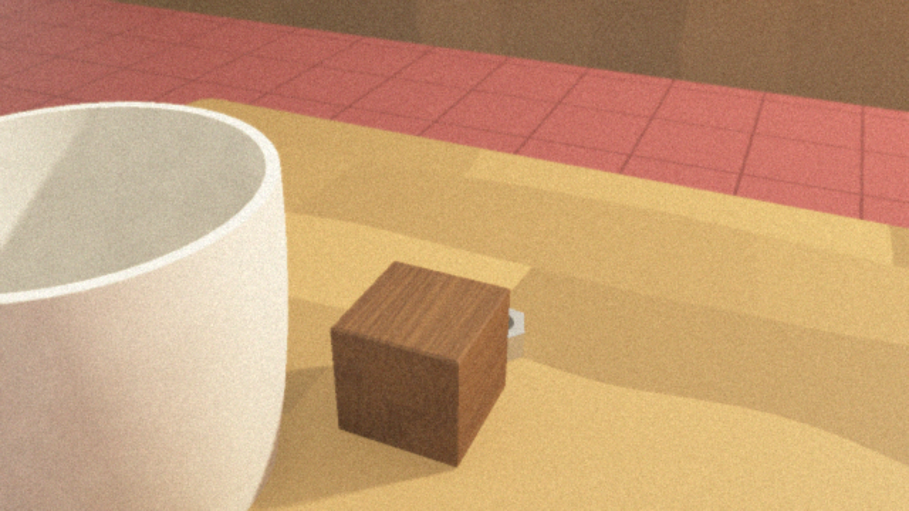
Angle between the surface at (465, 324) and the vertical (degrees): 90
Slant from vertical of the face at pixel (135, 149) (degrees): 2
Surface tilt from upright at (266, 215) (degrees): 1
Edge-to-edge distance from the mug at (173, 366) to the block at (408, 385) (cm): 1.2
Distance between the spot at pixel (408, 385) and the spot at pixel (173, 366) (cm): 7.2
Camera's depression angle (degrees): 32
